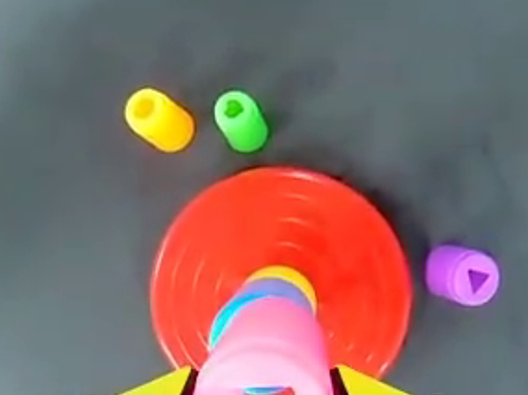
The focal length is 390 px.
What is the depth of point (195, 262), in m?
0.241
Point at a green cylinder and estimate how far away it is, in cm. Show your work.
Position in the image: (239, 121)
Edge pixels: (222, 133), (260, 109)
Apparent size = √((260 - 222)² + (133 - 109)²) = 45 px
Actual size ≈ 2.5 cm
Distance = focal length × actual size / apparent size = 390 × 2.5 / 45 = 21.7 cm
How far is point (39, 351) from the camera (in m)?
0.275
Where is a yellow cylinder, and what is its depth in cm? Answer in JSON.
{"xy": [154, 114], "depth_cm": 21.4}
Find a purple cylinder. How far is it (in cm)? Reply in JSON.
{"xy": [462, 275], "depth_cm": 20.3}
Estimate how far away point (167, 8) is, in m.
0.270
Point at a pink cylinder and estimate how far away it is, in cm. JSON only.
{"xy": [269, 345], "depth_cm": 8.8}
